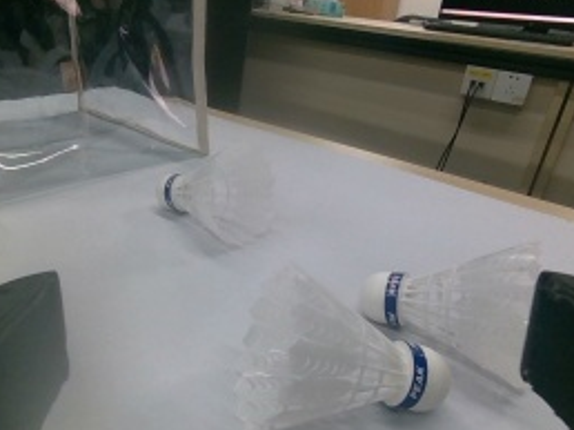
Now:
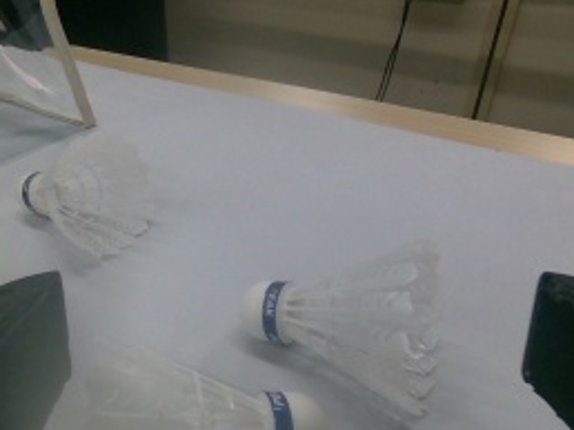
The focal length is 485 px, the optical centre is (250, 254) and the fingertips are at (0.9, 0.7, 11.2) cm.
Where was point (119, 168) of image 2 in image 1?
[249, 179]
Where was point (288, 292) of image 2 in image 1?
[407, 280]
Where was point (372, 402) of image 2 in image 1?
[476, 378]
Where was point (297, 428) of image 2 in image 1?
[430, 369]
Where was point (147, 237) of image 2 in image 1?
[265, 238]
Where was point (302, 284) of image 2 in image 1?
[418, 275]
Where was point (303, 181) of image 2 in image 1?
[394, 217]
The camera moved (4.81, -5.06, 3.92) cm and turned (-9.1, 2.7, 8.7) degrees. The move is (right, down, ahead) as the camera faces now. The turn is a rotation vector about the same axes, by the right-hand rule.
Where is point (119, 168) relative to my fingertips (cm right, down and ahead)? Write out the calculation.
Same point in image 1: (249, 179)
Lens distortion: small
Corrected for the turn = (249, 179) rotated by (9.1, -2.7, -8.7) degrees = (208, 100)
Shift in x = 208 − 119 = 89 px
Pixels from centre = 208 − 250 = -42 px
Depth = (focal length × move right − pixels from centre × move ahead) / shift = (485 × 4.81 − (-42) × 3.92) / 89 = (2332.85 − (-164.64)) / 89 = 2497.49 / 89 = 28.1 cm
Right of the camera = (x − centre x) × depth / focal length = (119 − 250) × 28.1 / 485 = -7.6 cm
Down from the camera = (y − centre y) × depth / focal length = (168 − 254) × 28.1 / 485 = -5.0 cm
From the fingertips = (right, down, depth) − fingertips = (-7.6, -5.0, 28.1) − (0.9, 0.7, 11.2) = (-8.5, -5.7, 16.9) cm
Would closing now pinch that exact spot? no
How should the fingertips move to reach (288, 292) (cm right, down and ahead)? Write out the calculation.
Same point in image 1: (407, 280)
Lens distortion: small
Corrected for the turn = (407, 280) rotated by (9.1, -2.7, -8.7) degrees = (380, 181)
Shift in y = 181 − 292 = -111 px
Pixels from centre = 181 − 254 = -73 px
Depth = (focal length × move down − pixels from centre × move ahead) / shift = (485 × (-5.06) − (-73) × 3.92) / (-111) = (-2454.1 − (-286.16)) / (-111) = -2167.94 / (-111) = 19.5 cm
Right of the camera = (x − centre x) × depth / focal length = (288 − 250) × 19.5 / 485 = 1.5 cm
Down from the camera = (y − centre y) × depth / focal length = (292 − 254) × 19.5 / 485 = 1.5 cm
From the fingertips = (right, down, depth) − fingertips = (1.5, 1.5, 19.5) − (0.9, 0.7, 11.2) = (0.6, 0.8, 8.3) cm
Would closing now pinch that exact spot? no
